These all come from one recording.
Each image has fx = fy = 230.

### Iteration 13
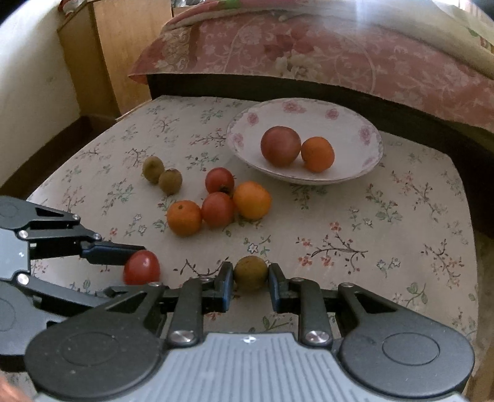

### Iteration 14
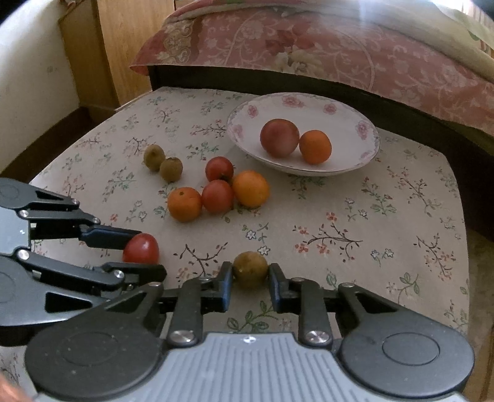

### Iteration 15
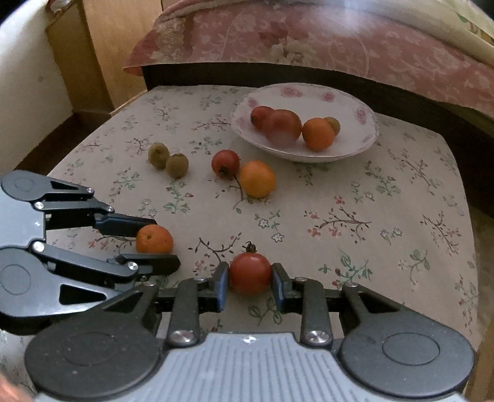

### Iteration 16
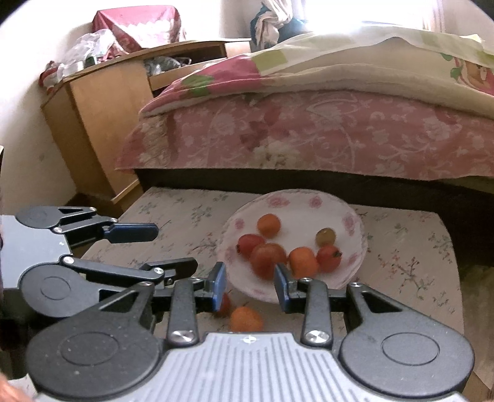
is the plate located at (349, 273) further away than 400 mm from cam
No
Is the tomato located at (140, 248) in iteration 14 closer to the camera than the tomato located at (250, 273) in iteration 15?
No
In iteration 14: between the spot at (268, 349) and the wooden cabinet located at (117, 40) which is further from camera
wooden cabinet located at (117, 40)
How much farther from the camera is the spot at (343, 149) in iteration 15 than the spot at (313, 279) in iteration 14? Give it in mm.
68
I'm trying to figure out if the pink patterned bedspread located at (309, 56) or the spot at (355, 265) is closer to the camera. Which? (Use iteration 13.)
spot at (355, 265)
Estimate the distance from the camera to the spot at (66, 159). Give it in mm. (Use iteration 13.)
891
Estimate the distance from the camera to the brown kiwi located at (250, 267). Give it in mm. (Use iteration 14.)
139
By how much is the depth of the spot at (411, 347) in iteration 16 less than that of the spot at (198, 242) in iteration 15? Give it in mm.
149
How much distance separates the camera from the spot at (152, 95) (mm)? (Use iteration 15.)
401
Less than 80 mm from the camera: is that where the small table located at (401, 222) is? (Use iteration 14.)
No
